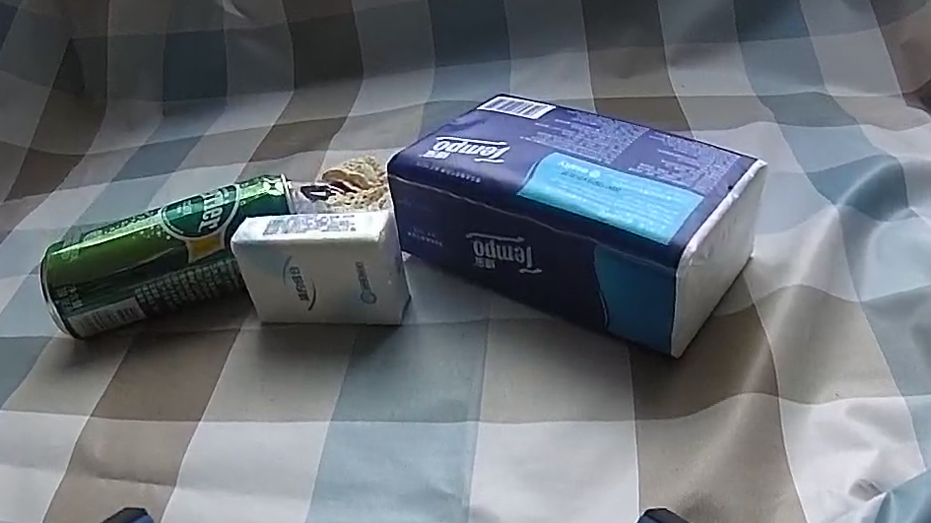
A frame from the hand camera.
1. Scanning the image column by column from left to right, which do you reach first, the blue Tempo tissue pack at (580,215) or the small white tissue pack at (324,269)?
the small white tissue pack
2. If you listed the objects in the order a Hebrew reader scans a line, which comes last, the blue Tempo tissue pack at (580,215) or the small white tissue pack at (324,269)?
the small white tissue pack
